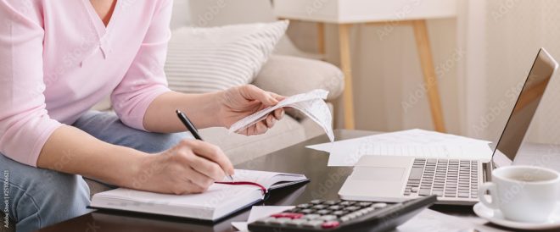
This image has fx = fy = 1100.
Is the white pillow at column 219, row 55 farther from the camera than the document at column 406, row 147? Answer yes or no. Yes.
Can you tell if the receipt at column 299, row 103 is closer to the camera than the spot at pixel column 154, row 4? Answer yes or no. Yes.
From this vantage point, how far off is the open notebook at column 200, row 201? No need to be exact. I'd estimate 1.4 m.
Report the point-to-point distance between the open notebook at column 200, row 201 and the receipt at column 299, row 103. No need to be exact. Just about 0.2 m.
